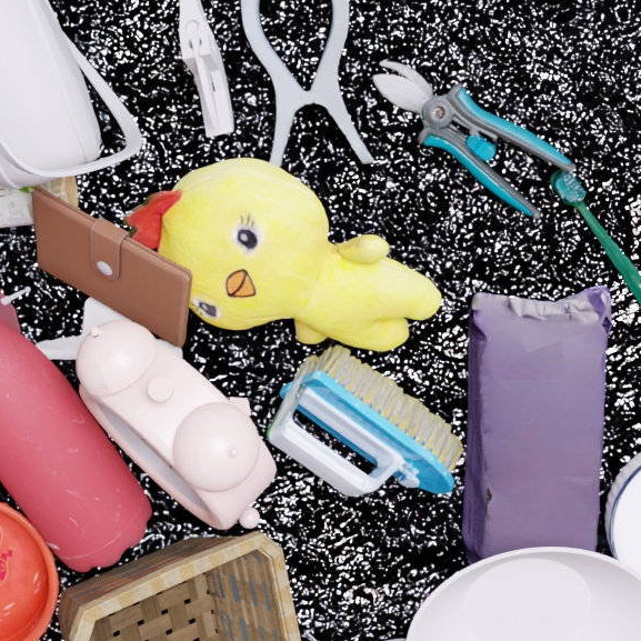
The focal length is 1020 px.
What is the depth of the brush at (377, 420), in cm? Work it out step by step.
Edges: (293, 378), (451, 491)
Actual size across the line of sight ≈ 13.2 cm
Apparent size = sqrt((451 - 293)^2 + (491 - 378)^2) = 194 px
Distance from the camera = focal length * actual size / apparent size = 1020 * 13.2 / 194 = 69.4 cm
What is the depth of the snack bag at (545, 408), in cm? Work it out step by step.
Edges: (540, 300), (533, 547)
Actual size across the line of sight ≈ 17.1 cm
Apparent size = sqrt((540 - 533)^2 + (547 - 300)^2) = 247 px
Distance from the camera = focal length * actual size / apparent size = 1020 * 17.1 / 247 = 70.6 cm
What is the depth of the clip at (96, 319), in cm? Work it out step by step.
Edges: (41, 352), (181, 348)
Actual size across the line of sight ≈ 9.8 cm
Apparent size = sqrt((181 - 41)^2 + (352 - 348)^2) = 140 px
Distance from the camera = focal length * actual size / apparent size = 1020 * 9.8 / 140 = 71.4 cm
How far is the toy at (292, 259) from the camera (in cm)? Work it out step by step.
Edges: (163, 191), (390, 350)
Actual size across the line of sight ≈ 18.3 cm
Apparent size = sqrt((390 - 163)^2 + (350 - 191)^2) = 277 px
Distance from the camera = focal length * actual size / apparent size = 1020 * 18.3 / 277 = 67.4 cm
